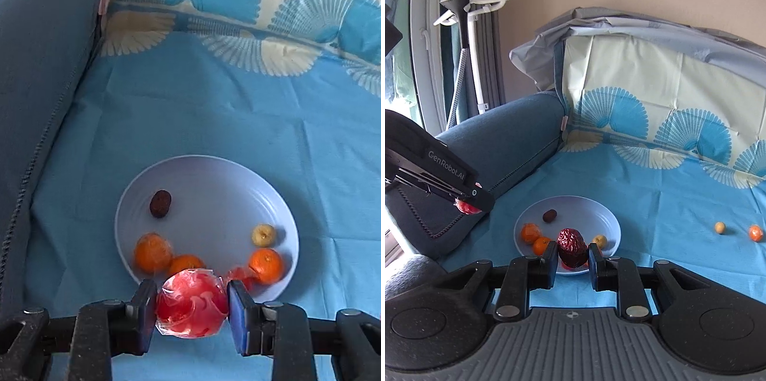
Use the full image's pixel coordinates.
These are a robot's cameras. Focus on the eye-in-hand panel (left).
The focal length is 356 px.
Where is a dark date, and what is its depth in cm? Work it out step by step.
Pixel: (160, 204)
Opposite edges: (155, 218), (164, 190)
Size in the image = √((164 - 155)² + (218 - 190)²) = 29 px
Actual size ≈ 3.3 cm
Distance from the camera = focal length · actual size / size in the image = 356 · 3.3 / 29 = 40.5 cm
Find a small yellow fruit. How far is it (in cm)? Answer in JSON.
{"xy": [262, 235], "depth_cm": 38.0}
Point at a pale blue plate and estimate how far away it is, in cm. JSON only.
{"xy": [218, 183], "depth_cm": 42.1}
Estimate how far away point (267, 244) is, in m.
0.377
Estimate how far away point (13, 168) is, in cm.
31.4
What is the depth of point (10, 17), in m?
0.334
